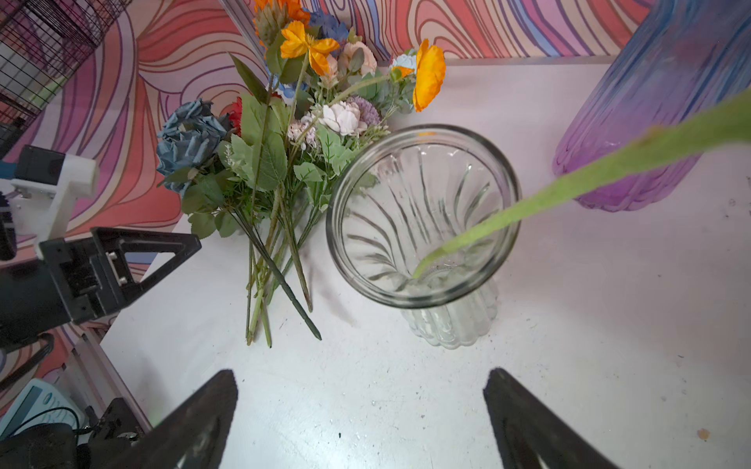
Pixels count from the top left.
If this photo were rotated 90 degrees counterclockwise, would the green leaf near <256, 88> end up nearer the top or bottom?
Bottom

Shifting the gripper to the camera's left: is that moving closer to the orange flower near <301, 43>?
Yes

